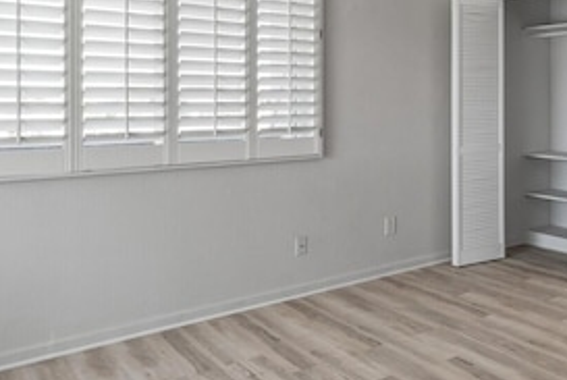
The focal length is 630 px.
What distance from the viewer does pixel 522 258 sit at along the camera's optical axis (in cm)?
498

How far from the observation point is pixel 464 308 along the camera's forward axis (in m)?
3.93

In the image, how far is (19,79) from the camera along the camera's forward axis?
3325 mm

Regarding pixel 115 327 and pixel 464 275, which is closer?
pixel 115 327

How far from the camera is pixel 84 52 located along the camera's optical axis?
3.45 metres

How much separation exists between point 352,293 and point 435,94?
165 cm

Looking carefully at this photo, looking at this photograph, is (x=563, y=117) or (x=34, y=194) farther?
(x=563, y=117)

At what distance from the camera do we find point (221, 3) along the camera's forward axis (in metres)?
3.79

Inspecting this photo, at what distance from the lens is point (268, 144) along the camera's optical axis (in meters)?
4.10

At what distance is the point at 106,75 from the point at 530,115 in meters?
3.47

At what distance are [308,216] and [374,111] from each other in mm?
903

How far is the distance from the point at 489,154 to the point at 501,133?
199 mm

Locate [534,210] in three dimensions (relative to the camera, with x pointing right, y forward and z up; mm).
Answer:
(2247, 5413, -198)

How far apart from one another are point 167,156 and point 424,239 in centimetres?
216

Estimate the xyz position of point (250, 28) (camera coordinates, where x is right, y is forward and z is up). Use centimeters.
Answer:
(-19, 393, 101)

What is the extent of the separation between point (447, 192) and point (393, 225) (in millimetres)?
590

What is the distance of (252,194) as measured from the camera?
4.11 m

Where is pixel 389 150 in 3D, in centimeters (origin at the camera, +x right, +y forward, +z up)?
(80, 465, 29)

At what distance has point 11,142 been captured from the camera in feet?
11.0

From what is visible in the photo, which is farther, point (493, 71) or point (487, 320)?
point (493, 71)

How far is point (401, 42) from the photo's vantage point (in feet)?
15.0
